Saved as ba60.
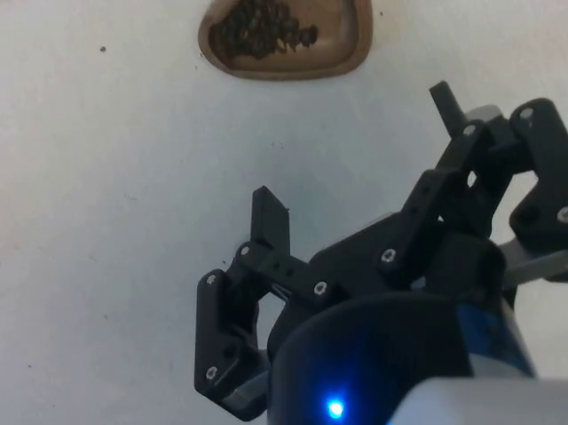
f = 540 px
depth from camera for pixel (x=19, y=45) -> around 32.6 cm
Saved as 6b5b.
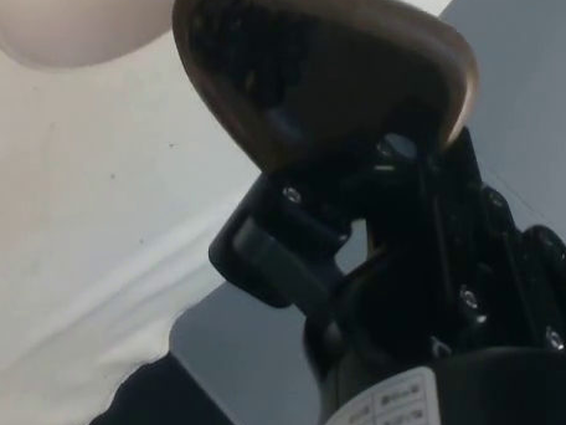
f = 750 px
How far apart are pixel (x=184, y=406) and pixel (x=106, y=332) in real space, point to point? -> around 73.2 cm
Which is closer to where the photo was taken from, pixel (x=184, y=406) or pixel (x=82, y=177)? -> pixel (x=82, y=177)
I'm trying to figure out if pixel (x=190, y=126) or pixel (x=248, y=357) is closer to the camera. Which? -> pixel (x=190, y=126)
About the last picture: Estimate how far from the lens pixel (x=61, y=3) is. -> around 27.2 cm
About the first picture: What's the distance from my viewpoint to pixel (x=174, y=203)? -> around 39.7 cm
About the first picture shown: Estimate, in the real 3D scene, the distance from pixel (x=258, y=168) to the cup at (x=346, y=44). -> around 10.9 cm
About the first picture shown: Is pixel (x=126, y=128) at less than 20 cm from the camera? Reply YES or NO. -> NO
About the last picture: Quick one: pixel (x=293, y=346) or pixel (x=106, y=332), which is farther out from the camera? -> pixel (x=293, y=346)
